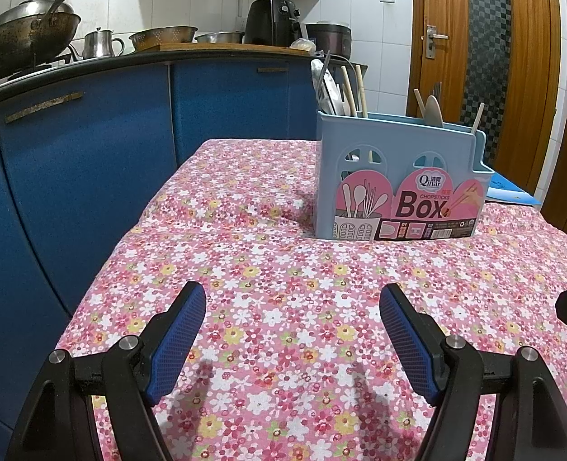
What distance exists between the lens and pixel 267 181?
35.6cm

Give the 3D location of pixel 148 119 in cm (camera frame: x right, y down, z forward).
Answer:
(-27.8, -22.1, 48.7)

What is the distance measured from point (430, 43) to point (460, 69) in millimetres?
197

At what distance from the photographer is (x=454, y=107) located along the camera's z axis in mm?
1100

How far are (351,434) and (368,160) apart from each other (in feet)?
0.640

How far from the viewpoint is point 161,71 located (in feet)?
1.520

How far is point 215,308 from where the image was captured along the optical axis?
178 millimetres

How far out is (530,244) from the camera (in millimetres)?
229

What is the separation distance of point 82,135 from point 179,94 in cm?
23.7

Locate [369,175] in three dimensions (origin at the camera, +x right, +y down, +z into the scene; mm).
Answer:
(71, -46, 221)

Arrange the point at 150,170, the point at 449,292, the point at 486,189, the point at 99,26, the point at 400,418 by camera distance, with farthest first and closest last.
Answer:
the point at 99,26 → the point at 150,170 → the point at 486,189 → the point at 449,292 → the point at 400,418

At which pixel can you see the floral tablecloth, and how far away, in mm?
(296, 296), 190 mm

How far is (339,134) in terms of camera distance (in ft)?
0.686

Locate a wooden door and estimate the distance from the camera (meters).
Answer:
(490, 38), 0.827 meters

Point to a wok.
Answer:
(25, 34)

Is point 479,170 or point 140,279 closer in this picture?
point 140,279

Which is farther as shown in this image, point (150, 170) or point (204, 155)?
point (150, 170)

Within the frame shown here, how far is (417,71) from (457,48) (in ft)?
0.855

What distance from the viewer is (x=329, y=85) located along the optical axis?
0.243 m

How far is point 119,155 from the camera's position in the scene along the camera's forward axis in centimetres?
45.9
